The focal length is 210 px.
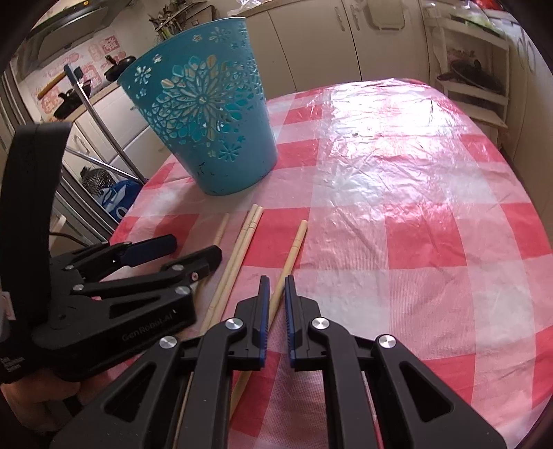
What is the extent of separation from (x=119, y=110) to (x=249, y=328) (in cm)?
132.8

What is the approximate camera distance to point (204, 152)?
17.1 centimetres

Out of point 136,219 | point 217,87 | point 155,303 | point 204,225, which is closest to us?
point 155,303

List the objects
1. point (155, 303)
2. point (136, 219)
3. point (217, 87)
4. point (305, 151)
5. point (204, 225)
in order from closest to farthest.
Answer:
point (155, 303)
point (217, 87)
point (204, 225)
point (305, 151)
point (136, 219)

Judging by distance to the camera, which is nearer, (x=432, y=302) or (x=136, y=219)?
(x=432, y=302)

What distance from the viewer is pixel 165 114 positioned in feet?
0.444

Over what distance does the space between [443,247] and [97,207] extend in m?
0.724

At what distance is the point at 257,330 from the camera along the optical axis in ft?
0.255

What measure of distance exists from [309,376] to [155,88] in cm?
21.7

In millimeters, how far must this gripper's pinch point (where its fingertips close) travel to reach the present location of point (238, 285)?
33

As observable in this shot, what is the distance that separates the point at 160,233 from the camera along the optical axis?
21.2cm

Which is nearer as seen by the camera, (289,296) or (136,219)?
(289,296)

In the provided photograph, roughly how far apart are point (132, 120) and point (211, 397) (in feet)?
4.462

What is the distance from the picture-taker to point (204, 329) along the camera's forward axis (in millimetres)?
128

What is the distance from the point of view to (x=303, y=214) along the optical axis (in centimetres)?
16.7

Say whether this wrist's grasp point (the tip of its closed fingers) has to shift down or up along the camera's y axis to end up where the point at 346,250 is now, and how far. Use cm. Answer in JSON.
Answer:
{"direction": "up", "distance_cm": 2.4}

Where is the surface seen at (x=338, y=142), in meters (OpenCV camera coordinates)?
(0.067, -0.098, 0.214)

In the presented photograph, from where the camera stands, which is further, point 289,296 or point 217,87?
point 217,87

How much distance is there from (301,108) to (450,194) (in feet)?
0.873

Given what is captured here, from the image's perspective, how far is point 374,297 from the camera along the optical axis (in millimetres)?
109

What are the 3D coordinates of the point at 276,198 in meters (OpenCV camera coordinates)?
(-0.001, -0.029, 0.188)

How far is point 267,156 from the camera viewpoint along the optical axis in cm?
20.6

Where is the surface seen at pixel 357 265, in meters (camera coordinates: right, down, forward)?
(0.050, 0.021, 0.126)

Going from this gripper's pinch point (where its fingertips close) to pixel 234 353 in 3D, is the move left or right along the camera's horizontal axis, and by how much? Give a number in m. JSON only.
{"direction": "left", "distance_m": 0.017}

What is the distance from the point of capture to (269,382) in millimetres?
97

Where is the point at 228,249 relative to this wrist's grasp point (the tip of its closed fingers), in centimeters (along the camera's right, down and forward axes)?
(-4.1, -2.2, 3.9)

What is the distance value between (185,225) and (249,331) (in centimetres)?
16.1
